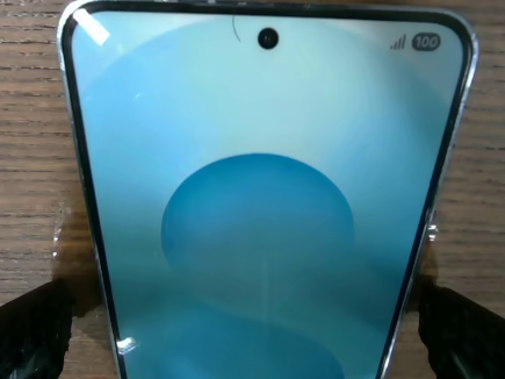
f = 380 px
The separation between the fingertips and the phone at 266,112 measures 5 cm.
